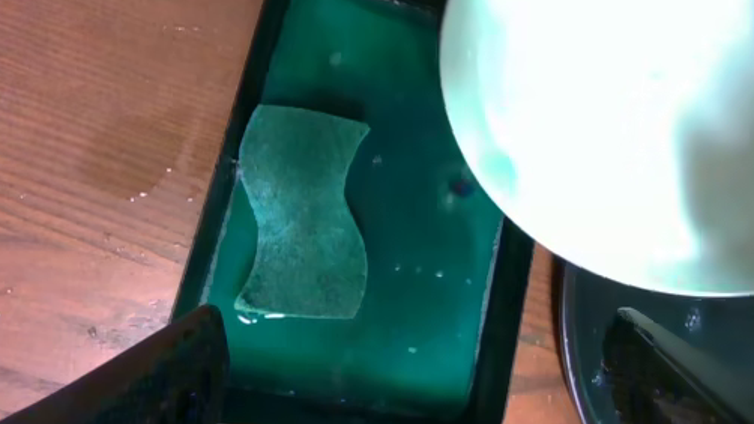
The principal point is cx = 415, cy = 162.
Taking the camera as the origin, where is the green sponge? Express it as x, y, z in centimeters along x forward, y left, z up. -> 29.0, 6.7, -3.2
